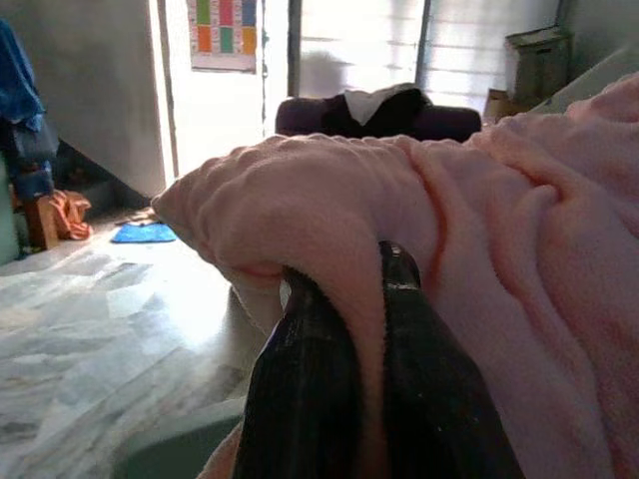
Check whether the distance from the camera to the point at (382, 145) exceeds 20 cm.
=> no
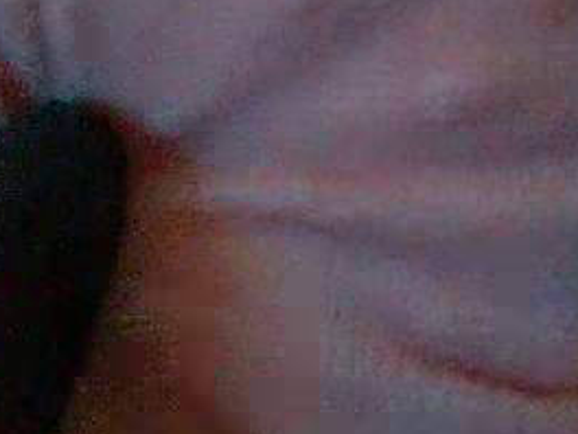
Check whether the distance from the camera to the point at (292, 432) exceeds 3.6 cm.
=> yes
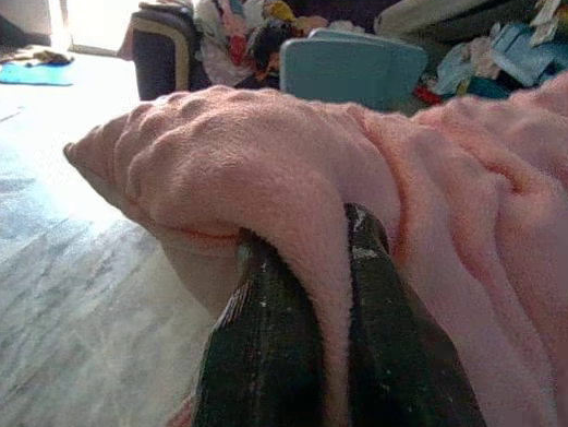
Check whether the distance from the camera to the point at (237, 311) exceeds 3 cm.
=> yes
